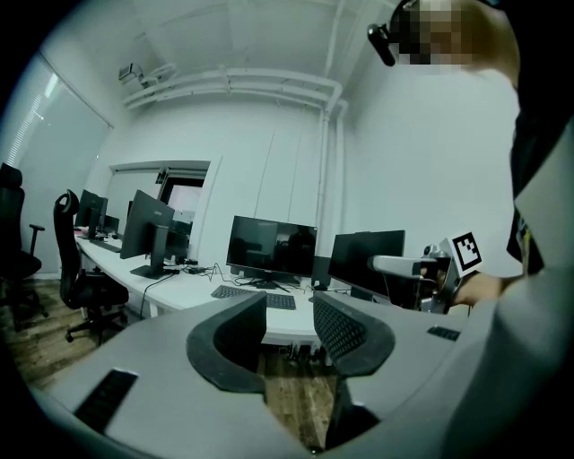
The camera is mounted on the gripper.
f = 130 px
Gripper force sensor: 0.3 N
(1) I need to know if pixel <221, 220> is closer than 0.6 meters to the camera. Return JSON.
Solution: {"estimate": false}
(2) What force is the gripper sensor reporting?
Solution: The gripper force sensor reports 0.3 N.
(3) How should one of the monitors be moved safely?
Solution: Unplug its cables first, then lift it by the stand and frame without pressing on the screen.
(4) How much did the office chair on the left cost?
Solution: I can't tell what the chair cost from a photo.
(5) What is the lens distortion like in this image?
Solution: Strong fisheye curving, with dark corners.
(6) From the camera's point of view, is the keyboard at <280, 301> more than 0.3 meters away? Return JSON.
Solution: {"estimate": true}
